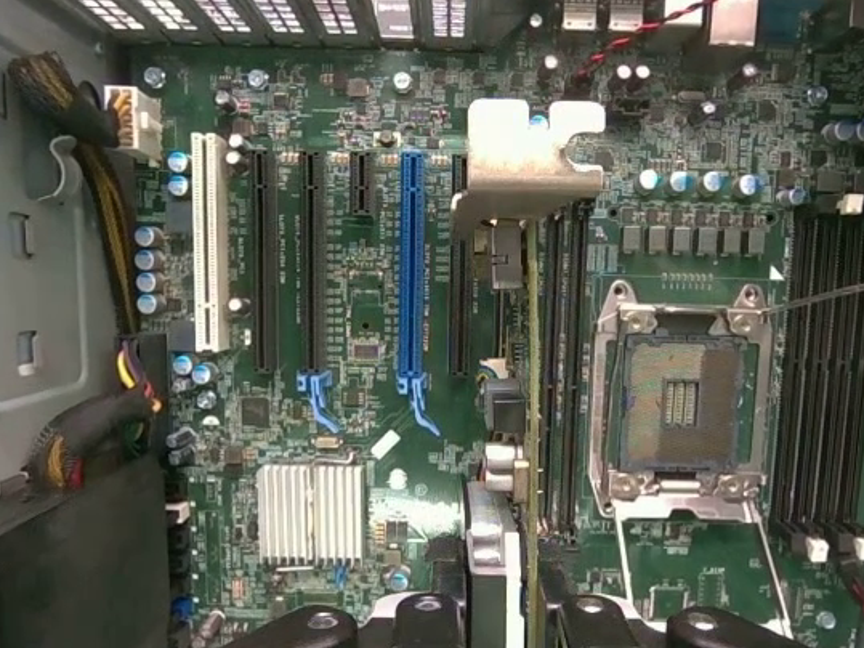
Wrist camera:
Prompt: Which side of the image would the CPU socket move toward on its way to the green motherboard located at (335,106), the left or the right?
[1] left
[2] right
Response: [1]

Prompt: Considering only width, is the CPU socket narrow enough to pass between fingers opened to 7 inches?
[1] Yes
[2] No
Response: [1]

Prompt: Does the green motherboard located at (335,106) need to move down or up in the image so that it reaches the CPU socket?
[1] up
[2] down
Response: [2]

